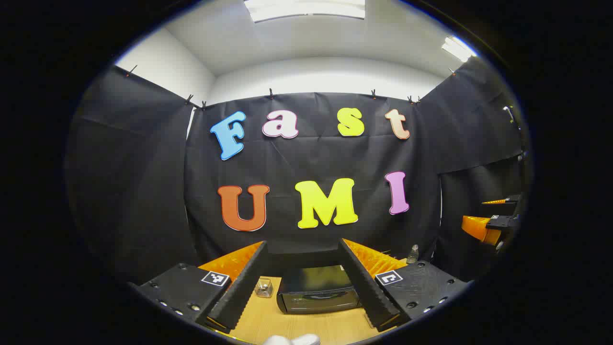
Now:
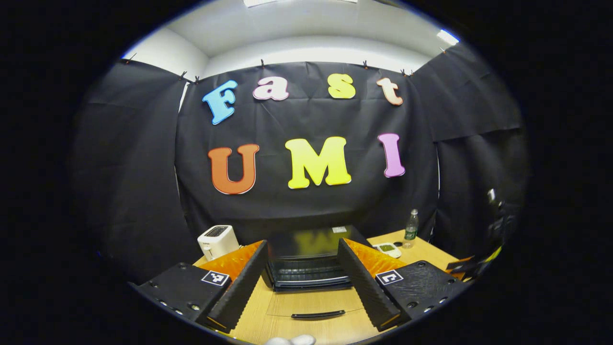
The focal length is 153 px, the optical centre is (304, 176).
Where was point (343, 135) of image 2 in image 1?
[351, 176]
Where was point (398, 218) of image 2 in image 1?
[400, 251]
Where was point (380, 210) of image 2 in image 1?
[384, 244]
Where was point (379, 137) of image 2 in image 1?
[386, 176]
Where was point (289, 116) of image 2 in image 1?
[299, 155]
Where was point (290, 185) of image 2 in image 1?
[300, 225]
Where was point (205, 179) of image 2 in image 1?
[214, 213]
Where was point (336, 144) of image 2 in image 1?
[345, 186]
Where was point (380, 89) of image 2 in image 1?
[388, 123]
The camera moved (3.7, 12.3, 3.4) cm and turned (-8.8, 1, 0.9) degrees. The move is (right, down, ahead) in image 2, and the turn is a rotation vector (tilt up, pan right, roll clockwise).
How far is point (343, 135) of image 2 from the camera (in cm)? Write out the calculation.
In image 1: (351, 176)
Lens distortion: too large to triangulate
Estimated depth: about 81.2 cm
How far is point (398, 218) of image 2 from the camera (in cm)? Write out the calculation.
In image 1: (400, 251)
Lens distortion: too large to triangulate
Estimated depth: about 81.6 cm
